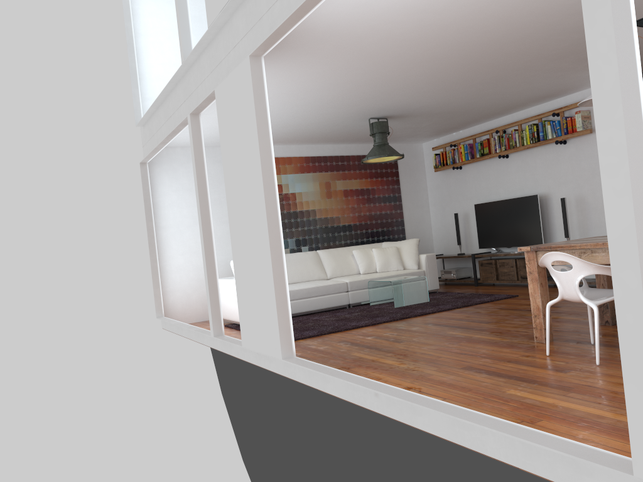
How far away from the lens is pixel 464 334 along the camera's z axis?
488 centimetres

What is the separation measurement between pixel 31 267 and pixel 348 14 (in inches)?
241

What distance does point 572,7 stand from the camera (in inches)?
167

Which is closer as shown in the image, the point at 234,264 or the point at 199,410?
the point at 234,264

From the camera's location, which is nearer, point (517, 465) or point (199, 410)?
point (517, 465)

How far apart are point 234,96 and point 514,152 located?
5159 millimetres

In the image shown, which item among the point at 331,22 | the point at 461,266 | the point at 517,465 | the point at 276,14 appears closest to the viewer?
the point at 517,465

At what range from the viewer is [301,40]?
170 inches

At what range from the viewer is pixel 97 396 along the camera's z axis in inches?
306

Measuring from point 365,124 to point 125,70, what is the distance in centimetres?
398

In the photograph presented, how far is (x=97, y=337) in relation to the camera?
26.9ft

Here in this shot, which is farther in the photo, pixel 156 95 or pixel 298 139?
pixel 298 139

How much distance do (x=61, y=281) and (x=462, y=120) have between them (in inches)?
250

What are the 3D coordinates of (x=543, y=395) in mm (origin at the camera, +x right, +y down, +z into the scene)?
(1179, 819, 2959)

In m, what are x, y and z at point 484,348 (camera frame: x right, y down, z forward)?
(1.24, 0.82, 4.25)

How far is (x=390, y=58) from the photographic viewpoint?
4972 millimetres

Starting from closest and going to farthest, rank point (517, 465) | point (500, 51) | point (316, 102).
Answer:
point (517, 465)
point (500, 51)
point (316, 102)

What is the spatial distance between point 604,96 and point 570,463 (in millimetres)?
1220

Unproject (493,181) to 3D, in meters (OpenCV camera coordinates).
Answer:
(2.65, -0.93, 8.59)

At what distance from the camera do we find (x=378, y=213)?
944cm

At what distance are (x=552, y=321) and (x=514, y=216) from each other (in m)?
3.25

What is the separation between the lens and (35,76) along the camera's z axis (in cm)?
788

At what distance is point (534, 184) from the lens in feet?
26.0
